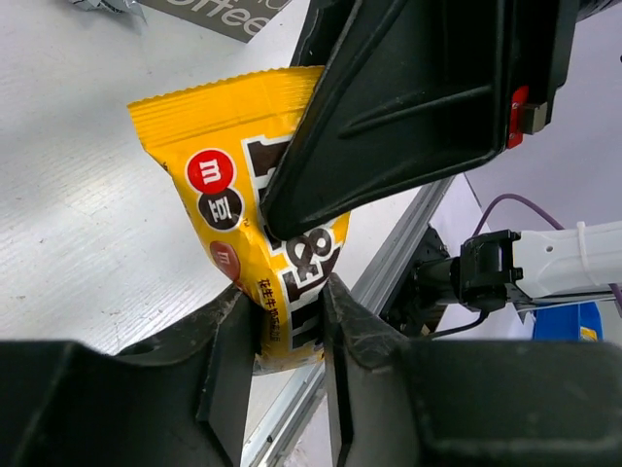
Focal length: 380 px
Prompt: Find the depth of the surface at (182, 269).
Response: 314 mm or so.

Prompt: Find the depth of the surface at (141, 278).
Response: 290 mm or so.

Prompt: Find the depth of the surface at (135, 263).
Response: 290 mm or so.

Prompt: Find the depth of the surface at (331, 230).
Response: 124 mm or so.

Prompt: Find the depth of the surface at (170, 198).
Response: 319 mm or so.

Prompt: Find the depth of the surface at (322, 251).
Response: 122 mm or so.

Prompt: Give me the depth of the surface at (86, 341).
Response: Looks like 257 mm.

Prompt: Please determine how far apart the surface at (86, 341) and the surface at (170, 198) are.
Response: Somewhere around 125 mm.

